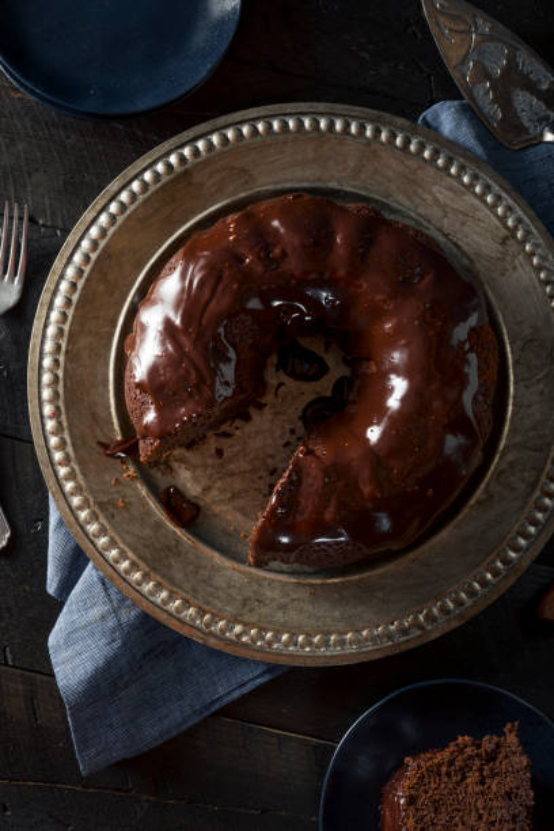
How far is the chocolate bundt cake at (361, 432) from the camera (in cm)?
119.2
